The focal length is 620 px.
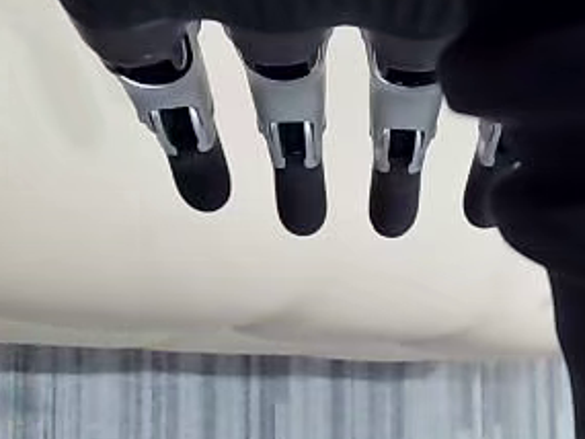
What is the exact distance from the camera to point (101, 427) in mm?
638

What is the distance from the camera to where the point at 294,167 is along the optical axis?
0.561ft

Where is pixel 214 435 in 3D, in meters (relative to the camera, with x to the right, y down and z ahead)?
(-0.088, 0.244, 0.707)

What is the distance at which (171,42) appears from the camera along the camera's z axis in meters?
0.116

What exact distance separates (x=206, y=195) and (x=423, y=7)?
0.367 ft

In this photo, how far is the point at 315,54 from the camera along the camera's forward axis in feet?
0.462

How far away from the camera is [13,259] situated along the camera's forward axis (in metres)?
0.290

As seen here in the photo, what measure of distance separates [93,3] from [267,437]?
713 mm

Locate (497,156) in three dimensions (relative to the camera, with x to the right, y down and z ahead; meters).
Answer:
(0.062, -0.019, 0.184)

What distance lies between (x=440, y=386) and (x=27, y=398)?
56.2 cm

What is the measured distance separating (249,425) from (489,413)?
443mm

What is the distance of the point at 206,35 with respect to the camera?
1.038 feet

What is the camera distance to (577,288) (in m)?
0.067

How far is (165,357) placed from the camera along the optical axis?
27.23 inches

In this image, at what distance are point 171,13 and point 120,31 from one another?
14 millimetres

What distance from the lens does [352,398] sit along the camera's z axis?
82.8 cm

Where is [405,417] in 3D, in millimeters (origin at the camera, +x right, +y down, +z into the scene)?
(161, 288, 871)
